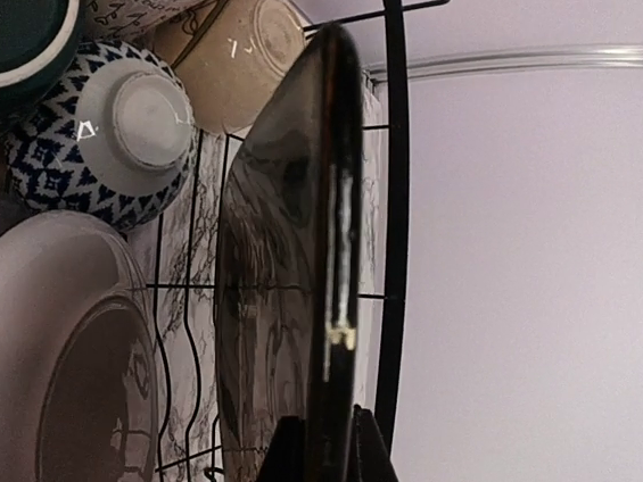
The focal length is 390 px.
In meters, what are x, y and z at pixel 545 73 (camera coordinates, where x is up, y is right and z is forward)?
(0.285, 0.387, 0.557)

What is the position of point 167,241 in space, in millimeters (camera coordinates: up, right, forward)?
(-1, -112, 271)

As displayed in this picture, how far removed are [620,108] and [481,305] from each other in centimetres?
40.6

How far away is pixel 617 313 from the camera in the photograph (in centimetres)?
46.6

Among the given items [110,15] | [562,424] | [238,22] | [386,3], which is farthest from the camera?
[562,424]

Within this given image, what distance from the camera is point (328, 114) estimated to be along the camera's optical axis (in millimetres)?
64

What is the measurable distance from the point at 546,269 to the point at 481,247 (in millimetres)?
111

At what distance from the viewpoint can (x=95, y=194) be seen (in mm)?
157

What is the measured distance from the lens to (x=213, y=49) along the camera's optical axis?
8.33 inches

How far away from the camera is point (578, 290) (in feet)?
1.647

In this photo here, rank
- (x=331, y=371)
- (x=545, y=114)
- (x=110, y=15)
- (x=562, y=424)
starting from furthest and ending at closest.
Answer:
(x=545, y=114), (x=562, y=424), (x=110, y=15), (x=331, y=371)

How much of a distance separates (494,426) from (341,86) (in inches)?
24.62

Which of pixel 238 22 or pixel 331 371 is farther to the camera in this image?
pixel 238 22

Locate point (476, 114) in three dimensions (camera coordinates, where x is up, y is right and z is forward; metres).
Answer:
(0.214, 0.265, 0.611)

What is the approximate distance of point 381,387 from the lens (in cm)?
23.9

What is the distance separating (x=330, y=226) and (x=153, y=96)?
0.495 feet

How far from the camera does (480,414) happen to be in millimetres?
543

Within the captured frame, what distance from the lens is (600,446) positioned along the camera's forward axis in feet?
1.449

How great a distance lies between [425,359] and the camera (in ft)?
1.966

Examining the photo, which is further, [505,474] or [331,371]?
[505,474]

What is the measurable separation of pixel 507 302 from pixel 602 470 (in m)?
0.328

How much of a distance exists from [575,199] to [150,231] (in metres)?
0.579

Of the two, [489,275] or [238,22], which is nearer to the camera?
[238,22]
